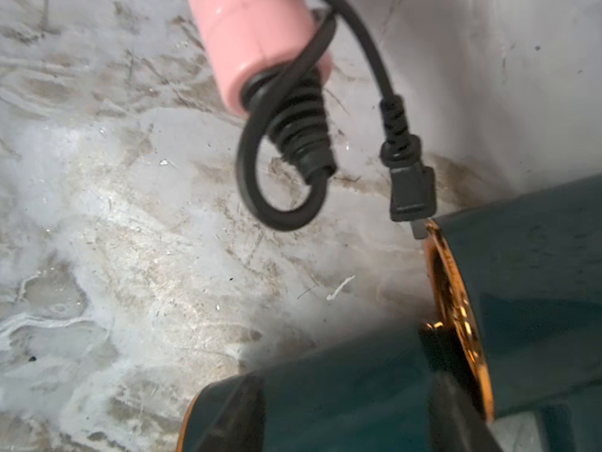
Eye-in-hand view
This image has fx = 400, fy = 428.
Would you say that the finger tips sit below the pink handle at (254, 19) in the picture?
Yes.
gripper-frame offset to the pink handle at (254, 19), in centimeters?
2.9 cm left, then 7.0 cm up, then 6.3 cm forward.
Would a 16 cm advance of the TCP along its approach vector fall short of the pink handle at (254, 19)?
No.
